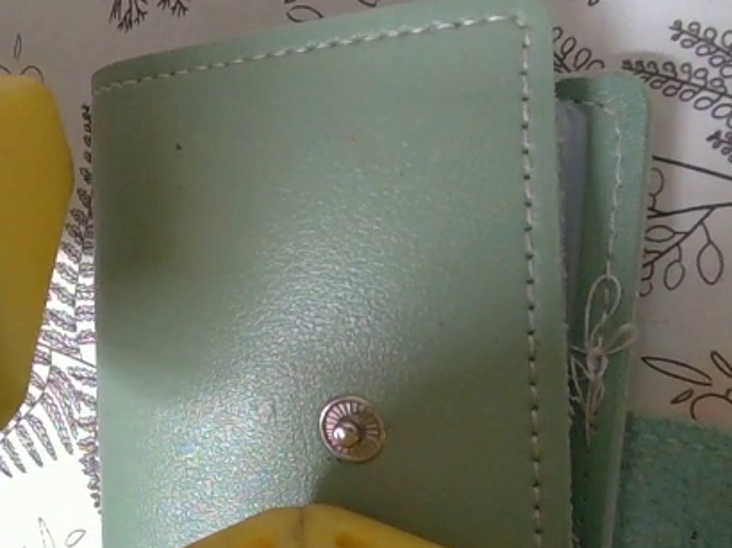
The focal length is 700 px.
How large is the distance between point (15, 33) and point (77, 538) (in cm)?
10.2

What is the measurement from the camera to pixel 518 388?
0.081 m

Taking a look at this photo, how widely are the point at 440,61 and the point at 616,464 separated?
0.174 ft

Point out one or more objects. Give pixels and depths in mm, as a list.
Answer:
- card holder (325, 275): 87 mm

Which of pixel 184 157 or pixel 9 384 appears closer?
pixel 9 384

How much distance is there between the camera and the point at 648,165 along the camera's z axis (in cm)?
8.4

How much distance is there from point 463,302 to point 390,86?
0.089 ft

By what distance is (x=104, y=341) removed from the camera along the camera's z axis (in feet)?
0.333

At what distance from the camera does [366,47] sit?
85 mm

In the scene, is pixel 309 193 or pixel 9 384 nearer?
pixel 9 384

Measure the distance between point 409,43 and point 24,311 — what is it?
0.053 m

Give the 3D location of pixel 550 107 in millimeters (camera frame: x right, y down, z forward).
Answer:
(20, -18, 79)

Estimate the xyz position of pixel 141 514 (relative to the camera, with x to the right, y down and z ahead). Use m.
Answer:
(-0.033, 0.036, 0.101)

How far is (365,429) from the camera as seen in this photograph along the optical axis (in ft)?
0.286

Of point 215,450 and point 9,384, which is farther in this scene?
point 215,450

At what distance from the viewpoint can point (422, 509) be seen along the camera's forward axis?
0.085m

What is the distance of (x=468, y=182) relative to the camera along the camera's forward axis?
8.2cm

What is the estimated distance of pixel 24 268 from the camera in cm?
7.1
